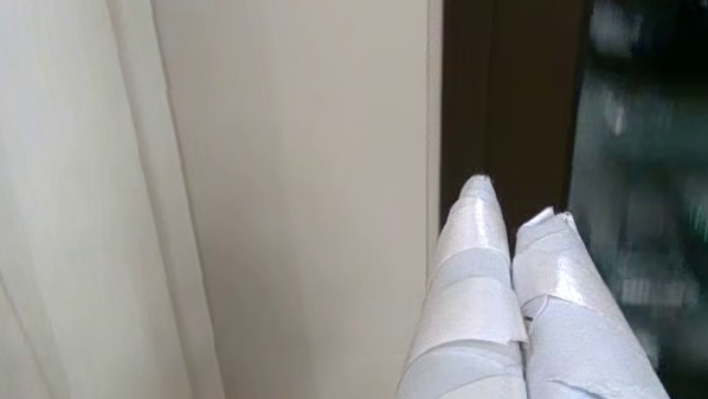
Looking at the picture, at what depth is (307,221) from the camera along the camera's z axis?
0.584 meters

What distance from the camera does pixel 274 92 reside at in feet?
1.764

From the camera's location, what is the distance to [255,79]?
1.755ft

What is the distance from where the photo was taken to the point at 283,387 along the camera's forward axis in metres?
0.672

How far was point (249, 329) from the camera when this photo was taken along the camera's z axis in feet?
2.120

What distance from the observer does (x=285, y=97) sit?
0.539m

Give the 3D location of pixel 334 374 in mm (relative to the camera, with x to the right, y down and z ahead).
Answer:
(-16, 151, 655)

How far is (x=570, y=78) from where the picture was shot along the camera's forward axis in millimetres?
585

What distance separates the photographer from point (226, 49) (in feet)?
1.731

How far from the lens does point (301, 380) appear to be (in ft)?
2.178
